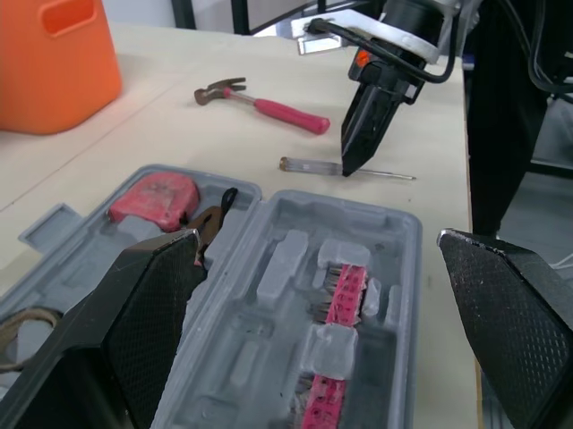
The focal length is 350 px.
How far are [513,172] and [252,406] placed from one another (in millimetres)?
996

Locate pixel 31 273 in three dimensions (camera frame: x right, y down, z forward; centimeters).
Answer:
(-16.9, 3.9, 23.6)

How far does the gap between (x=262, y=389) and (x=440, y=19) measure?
0.942ft

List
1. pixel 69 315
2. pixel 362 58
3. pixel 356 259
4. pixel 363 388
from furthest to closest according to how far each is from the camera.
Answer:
pixel 362 58, pixel 356 259, pixel 363 388, pixel 69 315

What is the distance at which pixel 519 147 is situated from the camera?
0.881 m

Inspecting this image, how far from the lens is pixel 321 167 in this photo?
1.144ft

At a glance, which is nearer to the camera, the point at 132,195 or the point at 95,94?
the point at 132,195

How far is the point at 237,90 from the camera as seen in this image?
48.8cm

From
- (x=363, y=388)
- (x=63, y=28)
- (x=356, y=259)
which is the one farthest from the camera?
(x=63, y=28)

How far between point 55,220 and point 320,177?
22.1 centimetres

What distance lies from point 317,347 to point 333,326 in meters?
0.015

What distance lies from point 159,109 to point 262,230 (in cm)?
28.2

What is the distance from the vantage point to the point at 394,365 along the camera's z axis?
19.3cm

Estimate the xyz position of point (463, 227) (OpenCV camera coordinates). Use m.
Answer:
(0.149, 0.010, 0.292)

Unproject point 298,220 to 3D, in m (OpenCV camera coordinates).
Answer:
(0.011, 0.004, 0.282)

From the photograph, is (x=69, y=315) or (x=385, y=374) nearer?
(x=69, y=315)

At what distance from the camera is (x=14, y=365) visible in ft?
0.649

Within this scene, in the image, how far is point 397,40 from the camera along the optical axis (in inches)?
10.49

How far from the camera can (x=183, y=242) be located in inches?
3.52

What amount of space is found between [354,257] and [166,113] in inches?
12.70

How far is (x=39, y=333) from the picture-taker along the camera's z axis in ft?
0.699

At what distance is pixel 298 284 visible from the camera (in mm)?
234

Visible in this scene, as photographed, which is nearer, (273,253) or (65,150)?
(273,253)
